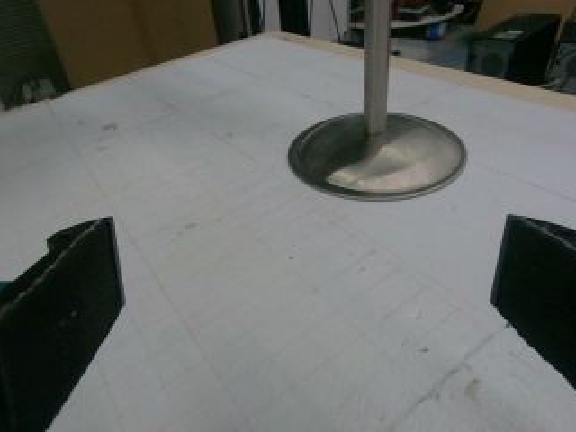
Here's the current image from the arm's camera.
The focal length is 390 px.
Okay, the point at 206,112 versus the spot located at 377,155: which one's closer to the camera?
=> spot located at 377,155
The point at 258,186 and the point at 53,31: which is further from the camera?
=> point at 53,31
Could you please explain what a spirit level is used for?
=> A spirit level is used to check whether a surface is perfectly horizontal or vertical.
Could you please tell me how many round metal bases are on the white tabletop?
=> Just one.
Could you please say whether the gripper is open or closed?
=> The gripper is open.
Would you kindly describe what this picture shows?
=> A metal pole on a round, shiny base stands on a marked white tabletop, with two dark gripper fingers in the foreground and some equipment in the background.
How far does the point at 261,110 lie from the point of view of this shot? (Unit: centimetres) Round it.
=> 43
